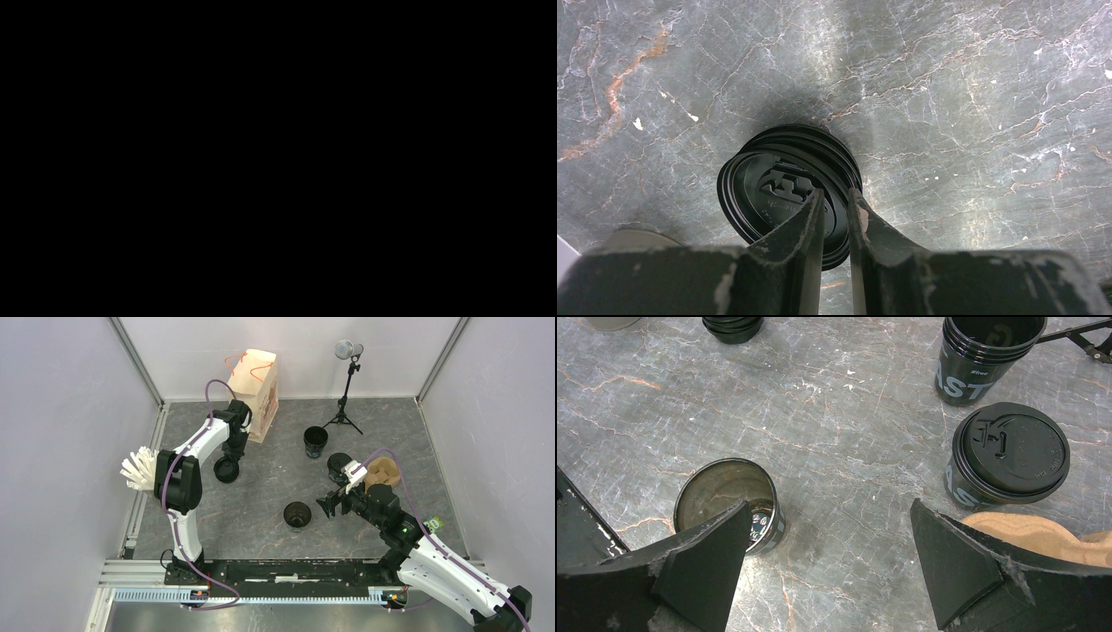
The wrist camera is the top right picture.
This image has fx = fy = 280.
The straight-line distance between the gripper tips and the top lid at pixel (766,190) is 54mm.
